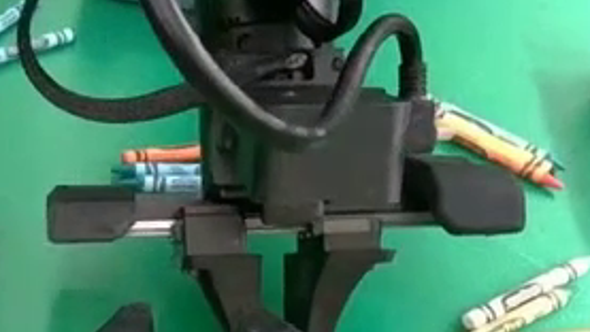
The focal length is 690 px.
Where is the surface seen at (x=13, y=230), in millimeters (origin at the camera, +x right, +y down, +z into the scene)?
(-132, 30, 308)

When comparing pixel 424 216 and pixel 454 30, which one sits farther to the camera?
pixel 454 30

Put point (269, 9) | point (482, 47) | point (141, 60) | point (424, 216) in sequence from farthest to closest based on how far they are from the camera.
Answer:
1. point (482, 47)
2. point (141, 60)
3. point (424, 216)
4. point (269, 9)

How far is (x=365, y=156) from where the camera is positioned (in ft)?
0.752

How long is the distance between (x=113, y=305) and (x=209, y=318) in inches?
1.71

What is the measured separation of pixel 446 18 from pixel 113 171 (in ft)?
0.979

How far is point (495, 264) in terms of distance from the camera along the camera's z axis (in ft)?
1.245

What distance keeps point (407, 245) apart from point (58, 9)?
0.858 ft

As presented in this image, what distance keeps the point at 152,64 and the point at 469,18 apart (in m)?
0.251

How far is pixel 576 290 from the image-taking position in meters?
0.383

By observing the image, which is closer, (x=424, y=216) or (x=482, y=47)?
(x=424, y=216)

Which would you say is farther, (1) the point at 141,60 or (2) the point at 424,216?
(1) the point at 141,60

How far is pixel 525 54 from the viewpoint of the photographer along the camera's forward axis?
53.4cm

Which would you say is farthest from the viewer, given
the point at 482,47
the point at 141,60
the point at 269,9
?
the point at 482,47

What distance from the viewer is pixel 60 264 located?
0.994 feet

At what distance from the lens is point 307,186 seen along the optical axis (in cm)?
23.4

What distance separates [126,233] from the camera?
24.9 centimetres

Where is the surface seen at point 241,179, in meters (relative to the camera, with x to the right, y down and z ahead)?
(-0.020, 0.005, 0.249)

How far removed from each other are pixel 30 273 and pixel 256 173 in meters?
0.126

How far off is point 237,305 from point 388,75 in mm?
253

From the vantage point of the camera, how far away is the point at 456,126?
44.2 cm

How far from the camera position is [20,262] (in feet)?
0.975

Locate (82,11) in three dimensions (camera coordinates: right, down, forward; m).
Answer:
(-0.138, -0.101, 0.443)
